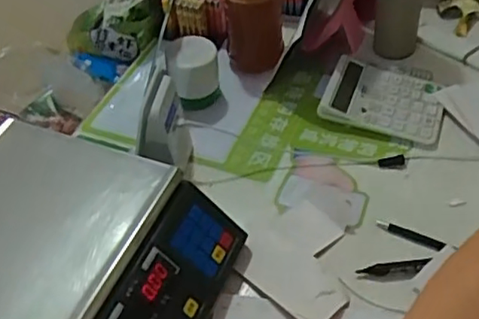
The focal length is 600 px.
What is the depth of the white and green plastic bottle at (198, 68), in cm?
85.9
